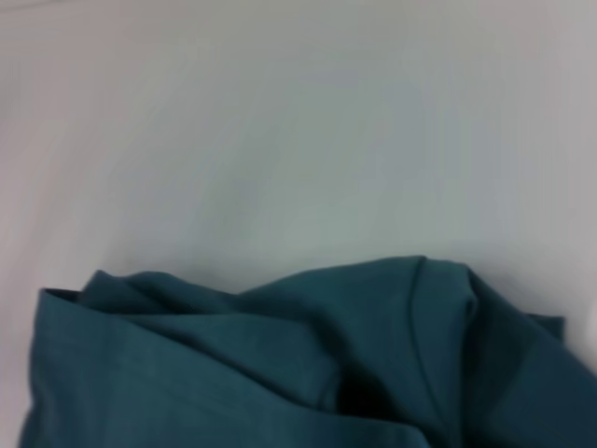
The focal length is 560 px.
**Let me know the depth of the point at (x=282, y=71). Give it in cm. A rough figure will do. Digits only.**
37

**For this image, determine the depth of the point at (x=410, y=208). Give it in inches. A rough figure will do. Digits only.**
11

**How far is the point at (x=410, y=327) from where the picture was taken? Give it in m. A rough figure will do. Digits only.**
0.21

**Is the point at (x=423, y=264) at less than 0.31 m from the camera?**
Yep

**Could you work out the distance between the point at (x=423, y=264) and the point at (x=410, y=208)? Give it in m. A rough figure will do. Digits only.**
0.05

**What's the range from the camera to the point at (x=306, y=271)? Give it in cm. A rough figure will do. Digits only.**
27

